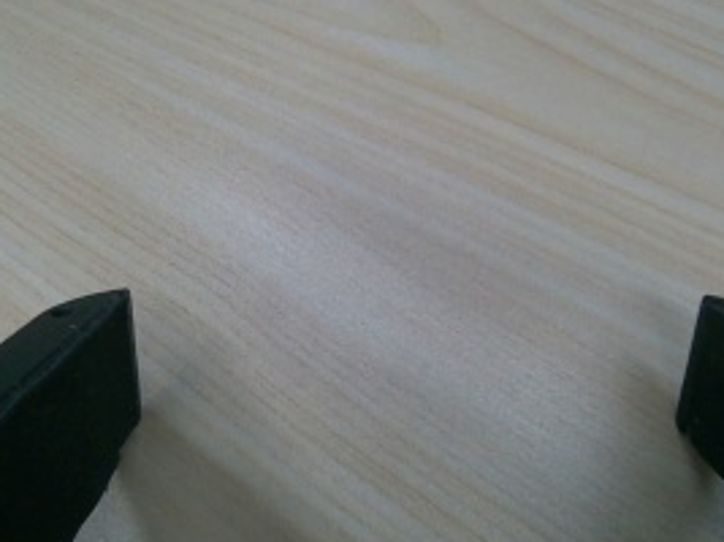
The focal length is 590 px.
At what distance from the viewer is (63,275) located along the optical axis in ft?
0.363

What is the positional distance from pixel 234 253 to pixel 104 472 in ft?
0.163

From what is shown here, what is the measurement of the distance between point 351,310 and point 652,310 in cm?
5.6

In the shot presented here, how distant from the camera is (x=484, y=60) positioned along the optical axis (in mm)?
138

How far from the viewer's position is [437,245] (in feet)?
0.380

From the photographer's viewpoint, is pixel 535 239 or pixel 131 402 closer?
pixel 131 402

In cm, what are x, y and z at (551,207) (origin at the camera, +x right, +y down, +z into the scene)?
(3.9, -1.3, 12.0)

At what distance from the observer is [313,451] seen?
0.322ft

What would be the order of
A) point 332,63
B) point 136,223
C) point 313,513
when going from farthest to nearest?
point 332,63
point 136,223
point 313,513

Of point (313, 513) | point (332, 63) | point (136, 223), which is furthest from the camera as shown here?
point (332, 63)

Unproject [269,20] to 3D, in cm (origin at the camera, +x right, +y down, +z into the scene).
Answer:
(-2.2, -6.1, 14.2)

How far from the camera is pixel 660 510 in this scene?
0.313 feet

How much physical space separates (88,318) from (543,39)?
122 mm

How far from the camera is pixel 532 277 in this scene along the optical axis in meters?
0.113

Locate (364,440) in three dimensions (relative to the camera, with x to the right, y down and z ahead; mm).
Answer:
(0, 28, 99)

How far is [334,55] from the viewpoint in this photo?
5.42 inches

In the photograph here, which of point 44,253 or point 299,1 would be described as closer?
point 44,253

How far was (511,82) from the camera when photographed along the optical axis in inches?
5.33

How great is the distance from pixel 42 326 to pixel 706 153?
131mm

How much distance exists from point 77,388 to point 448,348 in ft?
0.209

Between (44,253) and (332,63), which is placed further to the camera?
(332,63)

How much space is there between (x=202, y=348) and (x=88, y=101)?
0.216 feet

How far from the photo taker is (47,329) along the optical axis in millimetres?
65
